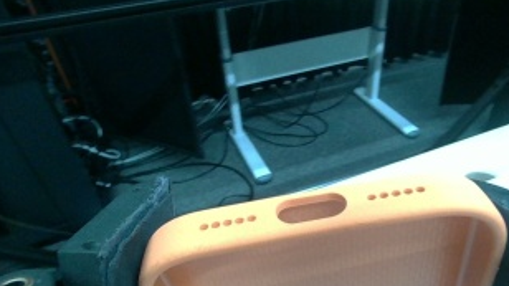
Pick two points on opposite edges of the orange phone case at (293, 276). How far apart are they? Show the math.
Physical span ≈ 7.0 cm
Endpoints: (141, 279), (494, 273)
Span in pixels = √((494 - 141)² + (279 - 273)²) = 353 px
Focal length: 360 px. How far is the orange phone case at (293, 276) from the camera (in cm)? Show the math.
Distance = focal length × physical span / span in pixels = 360 × 7.0 / 353 = 7.1 cm
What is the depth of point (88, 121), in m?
1.350
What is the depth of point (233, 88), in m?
1.556
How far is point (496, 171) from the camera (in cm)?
46.5
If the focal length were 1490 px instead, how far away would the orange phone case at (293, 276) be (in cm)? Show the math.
Distance = focal length × physical span / span in pixels = 1490 × 7.0 / 353 = 29.5 cm
